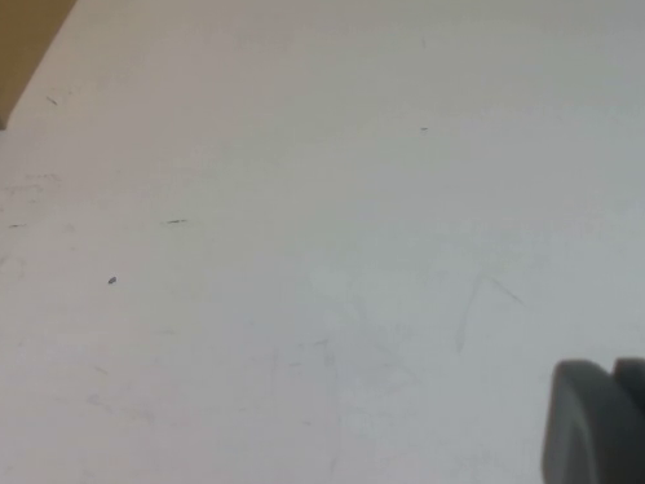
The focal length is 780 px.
Q: I need the actual distance from the spot at pixel 499,13 to the spot at pixel 521,262, not the on-screen one. Tell me briefly.
A: 0.254 m or so.
Q: Depth check: which is nearer the camera, the spot at pixel 154,77 or the spot at pixel 26,247? Tell me briefly.
A: The spot at pixel 26,247, by the look of it.
Q: Need the closer of the spot at pixel 499,13 and the spot at pixel 215,405 to the camera. Answer in a sentence.
A: That would be the spot at pixel 215,405.
Q: Report the point-to-point distance between the spot at pixel 546,392 and the spot at pixel 480,289. Tell me briefly.
A: approx 0.057 m
Q: Estimate the distance from the camera to the spot at pixel 521,262. Answer in a sentence.
A: The camera is 0.331 m from the spot at pixel 521,262.
Q: What depth does the camera see the spot at pixel 546,392 at? Tell me briefly.
A: Roughly 0.276 m.
Q: Give me the depth of the spot at pixel 480,289. Tell me briefly.
A: Depth: 0.320 m.
Q: Not the pixel distance, the real one: how far is the spot at pixel 154,77 from the spot at pixel 26,247? Tell me briefly.
A: Around 0.168 m.
